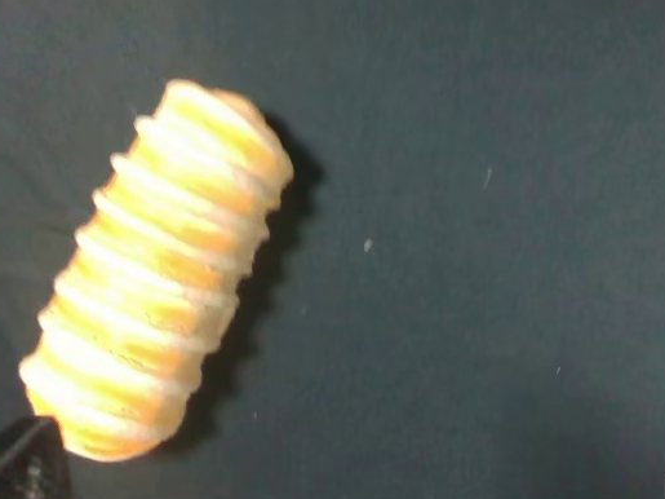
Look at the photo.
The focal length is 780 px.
In this image, is the loaf at pixel [159, 270] over 10 cm away from the camera? Return a boolean.
Answer:
true
Estimate the distance between the camera and the surface at [29, 69]. [cm] A rough figure will do. Digits only.
Answer:
30
What's the range from the camera to the surface at [471, 420], in cm? A rough figure will do. Digits only.
Answer:
30
